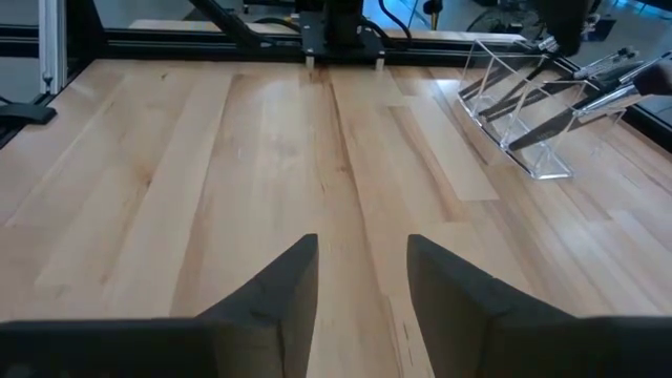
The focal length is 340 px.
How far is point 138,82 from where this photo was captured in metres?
0.439

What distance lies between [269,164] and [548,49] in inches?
13.39

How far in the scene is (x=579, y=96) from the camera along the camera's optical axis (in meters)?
0.338

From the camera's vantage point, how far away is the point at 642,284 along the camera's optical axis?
0.842ft

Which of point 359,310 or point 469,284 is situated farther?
point 359,310

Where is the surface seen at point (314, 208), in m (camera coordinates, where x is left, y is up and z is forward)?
(0.016, -0.015, 0.292)

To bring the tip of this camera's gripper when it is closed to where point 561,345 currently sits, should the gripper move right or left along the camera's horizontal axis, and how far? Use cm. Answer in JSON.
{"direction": "right", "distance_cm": 2.0}

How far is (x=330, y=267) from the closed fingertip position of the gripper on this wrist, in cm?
14.5

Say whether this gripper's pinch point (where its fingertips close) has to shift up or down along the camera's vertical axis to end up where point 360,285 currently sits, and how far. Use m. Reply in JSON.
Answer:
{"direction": "down", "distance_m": 0.047}

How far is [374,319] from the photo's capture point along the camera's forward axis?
0.220m

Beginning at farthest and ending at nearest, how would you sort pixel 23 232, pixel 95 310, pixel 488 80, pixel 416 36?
pixel 416 36
pixel 488 80
pixel 23 232
pixel 95 310

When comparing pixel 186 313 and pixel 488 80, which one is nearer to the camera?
pixel 186 313

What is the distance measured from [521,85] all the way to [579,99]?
0.184 feet

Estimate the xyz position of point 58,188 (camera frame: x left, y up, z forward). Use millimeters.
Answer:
(234, 2, 288)

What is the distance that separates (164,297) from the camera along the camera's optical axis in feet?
0.727

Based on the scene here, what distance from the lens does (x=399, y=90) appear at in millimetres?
470

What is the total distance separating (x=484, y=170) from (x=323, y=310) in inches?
8.94

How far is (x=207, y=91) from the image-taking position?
17.03 inches

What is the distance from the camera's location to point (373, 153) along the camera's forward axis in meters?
0.357

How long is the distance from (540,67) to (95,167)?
0.479 metres

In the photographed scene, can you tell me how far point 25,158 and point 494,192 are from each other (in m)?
0.440

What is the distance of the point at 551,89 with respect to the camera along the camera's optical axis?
34.9cm

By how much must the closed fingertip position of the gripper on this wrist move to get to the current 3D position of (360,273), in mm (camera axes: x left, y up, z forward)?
(-9, -41, 137)

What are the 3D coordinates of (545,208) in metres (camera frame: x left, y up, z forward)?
(-0.196, -0.016, 0.313)

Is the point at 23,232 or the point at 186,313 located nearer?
the point at 186,313

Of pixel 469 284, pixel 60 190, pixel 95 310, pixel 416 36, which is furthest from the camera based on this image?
pixel 416 36

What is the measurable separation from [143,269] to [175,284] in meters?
0.028
